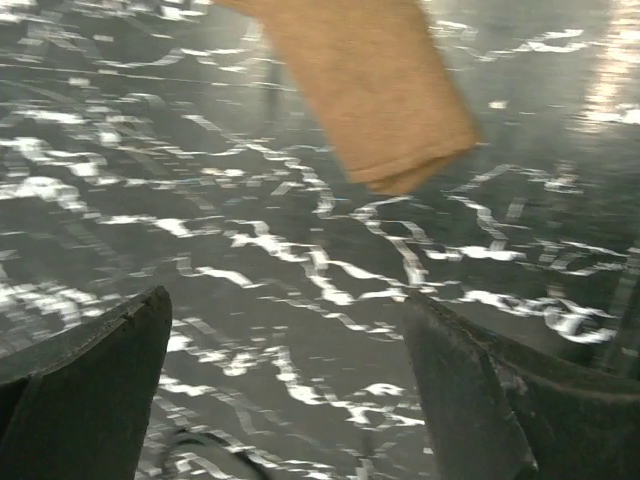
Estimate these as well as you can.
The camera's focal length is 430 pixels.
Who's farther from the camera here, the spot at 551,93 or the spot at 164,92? the spot at 164,92
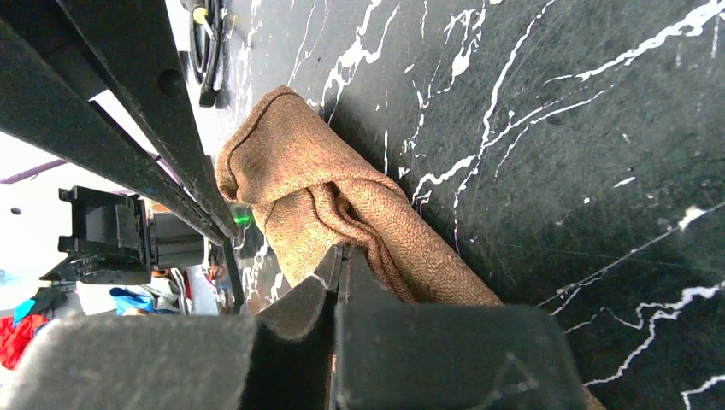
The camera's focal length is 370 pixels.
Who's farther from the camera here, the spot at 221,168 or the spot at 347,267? the spot at 221,168
